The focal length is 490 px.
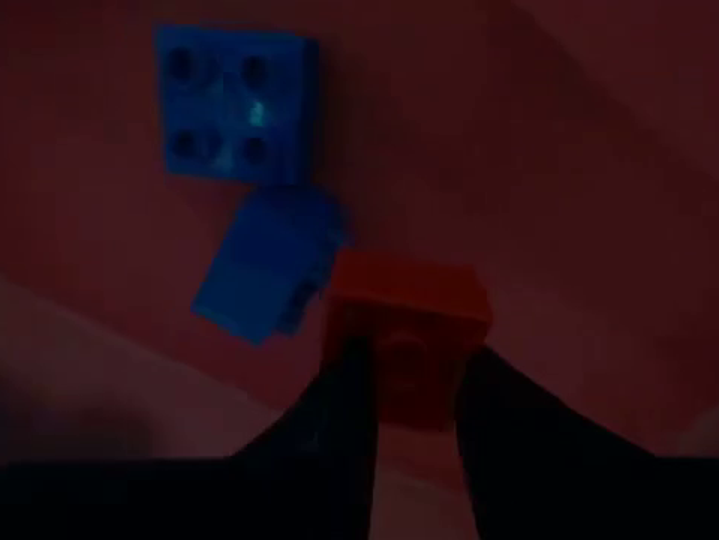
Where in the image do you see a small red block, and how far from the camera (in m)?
(405, 317), 0.094 m

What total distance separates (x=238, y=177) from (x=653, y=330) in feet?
0.393

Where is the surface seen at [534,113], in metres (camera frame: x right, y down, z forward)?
(0.043, -0.038, 0.118)

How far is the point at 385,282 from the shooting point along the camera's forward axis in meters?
0.098

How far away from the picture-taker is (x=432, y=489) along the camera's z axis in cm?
17.2

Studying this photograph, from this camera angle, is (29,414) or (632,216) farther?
(29,414)

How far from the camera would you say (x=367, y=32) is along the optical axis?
116 mm

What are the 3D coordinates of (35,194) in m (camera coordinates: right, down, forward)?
(-0.097, -0.023, 0.146)

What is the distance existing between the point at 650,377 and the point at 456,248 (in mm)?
71

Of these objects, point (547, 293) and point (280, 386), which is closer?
point (547, 293)

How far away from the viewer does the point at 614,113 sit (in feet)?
0.379

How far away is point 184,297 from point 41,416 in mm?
86

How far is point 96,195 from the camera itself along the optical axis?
0.471 ft

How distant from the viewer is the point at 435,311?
0.302ft

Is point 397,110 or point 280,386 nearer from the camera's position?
point 397,110

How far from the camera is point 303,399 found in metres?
0.075

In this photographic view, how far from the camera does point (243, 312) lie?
0.116 meters

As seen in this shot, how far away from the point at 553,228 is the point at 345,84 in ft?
0.215
